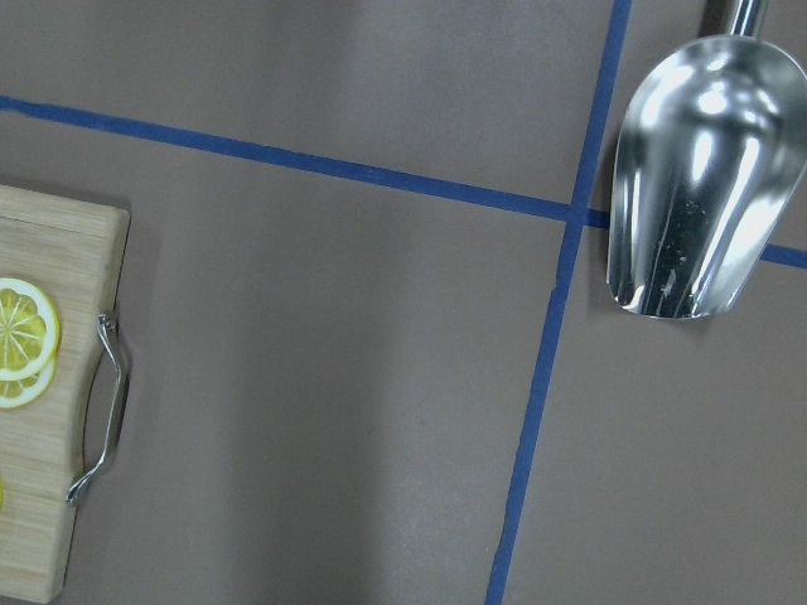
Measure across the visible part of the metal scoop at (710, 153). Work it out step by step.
Actual size ≈ 14.5 cm
Opposite edges: (699, 316), (719, 36)
Size in pixels = √((719 − 699)² + (316 − 36)²) = 281 px
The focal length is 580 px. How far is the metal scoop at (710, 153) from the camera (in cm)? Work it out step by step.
Distance from the camera = focal length × actual size / size in pixels = 580 × 14.5 / 281 = 29.9 cm
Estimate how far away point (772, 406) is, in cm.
33.7
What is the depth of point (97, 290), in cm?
33.7
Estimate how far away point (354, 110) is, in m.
0.34
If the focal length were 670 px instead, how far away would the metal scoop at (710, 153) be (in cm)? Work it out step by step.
Distance from the camera = focal length × actual size / size in pixels = 670 × 14.5 / 281 = 34.6 cm
